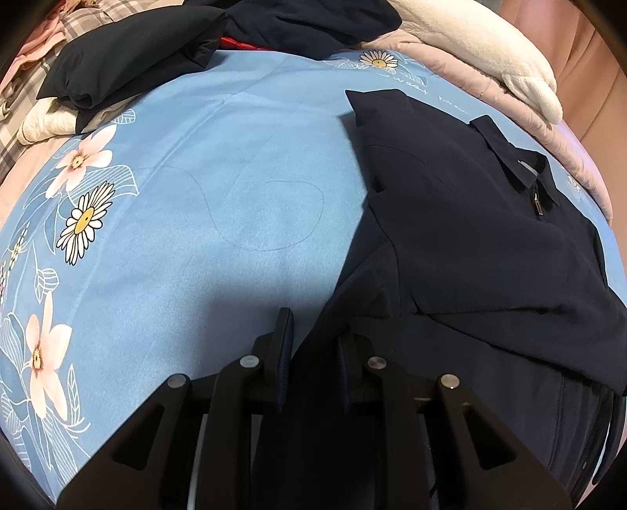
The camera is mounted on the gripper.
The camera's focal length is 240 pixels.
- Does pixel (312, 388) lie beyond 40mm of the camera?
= Yes.
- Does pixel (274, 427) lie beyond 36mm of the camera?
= Yes.
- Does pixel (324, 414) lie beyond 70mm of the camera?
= Yes.
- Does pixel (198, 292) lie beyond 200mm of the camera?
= No.
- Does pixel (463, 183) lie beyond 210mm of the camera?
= No.
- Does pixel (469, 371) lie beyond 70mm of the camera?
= Yes.
